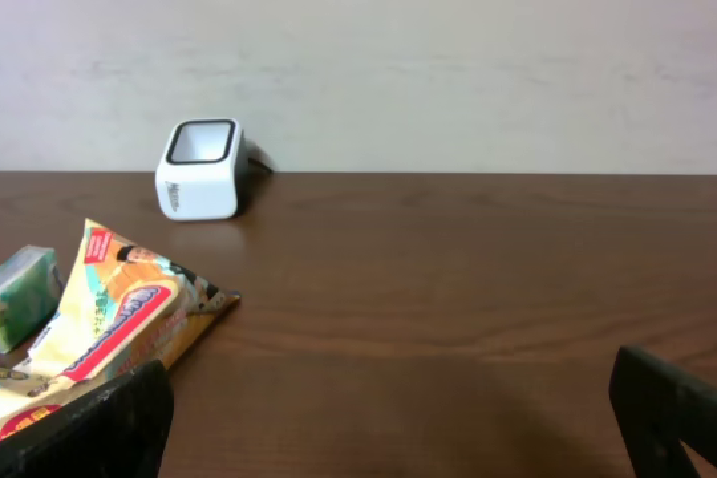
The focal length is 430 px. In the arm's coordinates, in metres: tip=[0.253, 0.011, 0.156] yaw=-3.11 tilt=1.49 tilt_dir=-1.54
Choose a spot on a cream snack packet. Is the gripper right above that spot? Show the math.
Cream snack packet: pixel (140, 306)
Going straight down, the gripper lands: below the picture
Gap right in the picture ≈ -0.163 m
Gap up in the picture ≈ 0.159 m
Picture right, in the arm's axes = (cos(yaw), sin(yaw)) = (cos(-3.11), sin(-3.11)) = (-1.000, -0.032)
Picture up, in the arm's axes = (-sin(yaw), cos(yaw)) = (0.032, -1.000)
Move = gap right × picture right + gap up × picture up = -0.163 × (-1.000, -0.032) + 0.159 × (0.032, -1.000) = (0.168, -0.154) m
New position = tip + move = (0.253, 0.011) + (0.168, -0.154) = (0.421, -0.143) m
Distance to move = √(0.168² + (-0.154)²) = 0.228 m
Lined up (within 0.02 m)? 0.228 ≥ 0.02, so no
